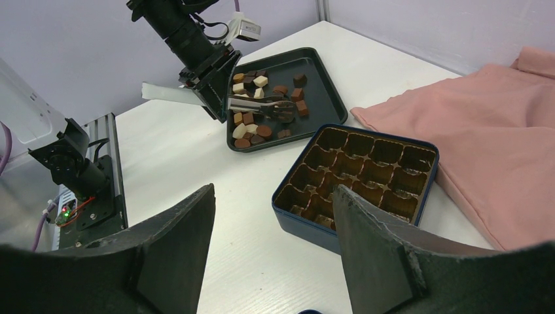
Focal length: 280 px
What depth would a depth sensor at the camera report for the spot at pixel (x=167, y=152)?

61.5 cm

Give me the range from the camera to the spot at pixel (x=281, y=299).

35.3 cm

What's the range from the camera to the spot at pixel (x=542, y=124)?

39.7 cm

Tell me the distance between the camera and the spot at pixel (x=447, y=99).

47.1 cm

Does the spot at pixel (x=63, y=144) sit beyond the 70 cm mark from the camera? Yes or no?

no

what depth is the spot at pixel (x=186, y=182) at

53.7 cm

